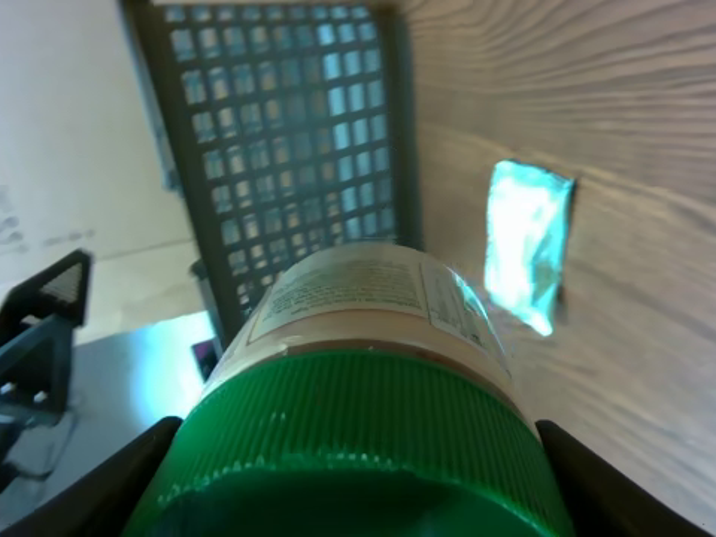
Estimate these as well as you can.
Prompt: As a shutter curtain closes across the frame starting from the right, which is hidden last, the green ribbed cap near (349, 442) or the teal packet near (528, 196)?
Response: the green ribbed cap

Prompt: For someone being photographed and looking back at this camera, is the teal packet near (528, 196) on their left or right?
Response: left

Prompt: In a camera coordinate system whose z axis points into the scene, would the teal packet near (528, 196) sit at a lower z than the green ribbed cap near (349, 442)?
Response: no

